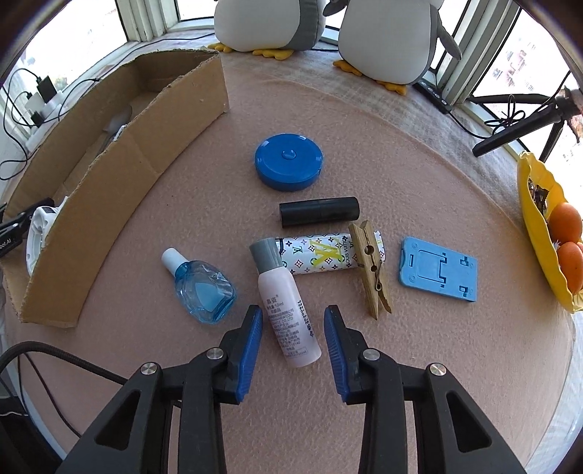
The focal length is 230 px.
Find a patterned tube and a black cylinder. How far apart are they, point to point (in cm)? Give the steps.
Patterned tube: at (321, 255), depth ≈ 13.5 cm
Black cylinder: at (319, 211), depth ≈ 13.9 cm
Offset across the image ≈ 2.7 cm
Depth offset = 13.9 - 13.5 = 0.4 cm
Distance = sqrt(offset across the image^2 + depth offset^2) = sqrt(2.7^2 + 0.4^2) = 2.7 cm
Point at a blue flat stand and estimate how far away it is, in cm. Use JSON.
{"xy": [439, 268], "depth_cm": 14.1}
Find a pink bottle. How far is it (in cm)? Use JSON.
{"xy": [287, 313], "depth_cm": 11.2}
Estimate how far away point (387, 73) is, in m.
0.196
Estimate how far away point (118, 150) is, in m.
0.098
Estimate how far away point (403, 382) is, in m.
0.062
